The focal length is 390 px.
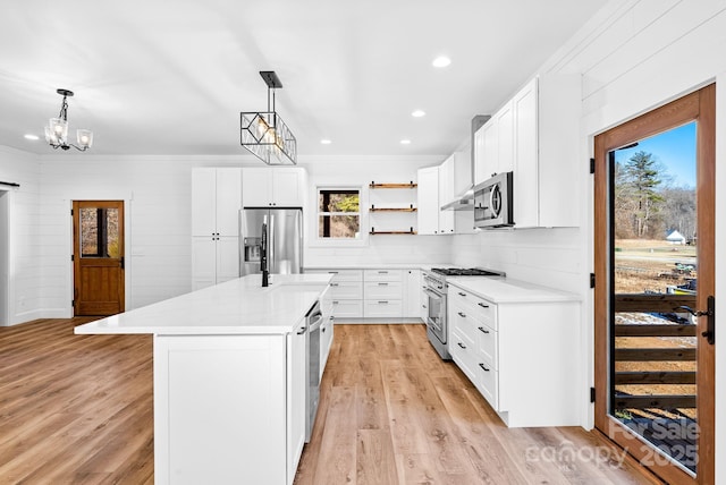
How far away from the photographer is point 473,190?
3799mm

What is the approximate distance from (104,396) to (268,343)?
7.57 ft

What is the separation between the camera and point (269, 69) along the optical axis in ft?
10.7

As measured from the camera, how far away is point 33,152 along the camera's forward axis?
20.6ft

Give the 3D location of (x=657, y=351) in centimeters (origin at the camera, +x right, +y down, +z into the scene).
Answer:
(155, 58, 206)

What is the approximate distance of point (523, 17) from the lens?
252cm

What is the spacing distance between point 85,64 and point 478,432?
4.05m

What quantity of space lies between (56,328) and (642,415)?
697 cm

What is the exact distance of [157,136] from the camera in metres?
5.32

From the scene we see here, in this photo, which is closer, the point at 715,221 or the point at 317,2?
the point at 715,221

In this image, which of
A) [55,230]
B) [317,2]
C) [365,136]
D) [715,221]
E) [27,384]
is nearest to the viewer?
[715,221]

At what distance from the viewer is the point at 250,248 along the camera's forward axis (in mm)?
5684

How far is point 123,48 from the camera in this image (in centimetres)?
289

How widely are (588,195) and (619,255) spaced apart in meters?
0.45

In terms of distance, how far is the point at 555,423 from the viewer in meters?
2.62

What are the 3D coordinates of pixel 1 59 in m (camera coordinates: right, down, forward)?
(-2.83, -1.43, 3.06)

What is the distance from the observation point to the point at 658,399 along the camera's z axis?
206 centimetres

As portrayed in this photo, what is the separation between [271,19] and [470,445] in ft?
9.69

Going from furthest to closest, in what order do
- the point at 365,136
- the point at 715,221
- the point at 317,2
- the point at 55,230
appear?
the point at 55,230, the point at 365,136, the point at 317,2, the point at 715,221

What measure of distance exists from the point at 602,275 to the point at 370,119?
10.1 ft

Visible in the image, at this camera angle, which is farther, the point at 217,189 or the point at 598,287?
the point at 217,189

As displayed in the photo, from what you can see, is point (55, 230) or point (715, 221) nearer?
point (715, 221)

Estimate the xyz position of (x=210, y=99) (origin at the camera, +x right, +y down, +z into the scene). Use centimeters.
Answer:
(-154, -145, 395)
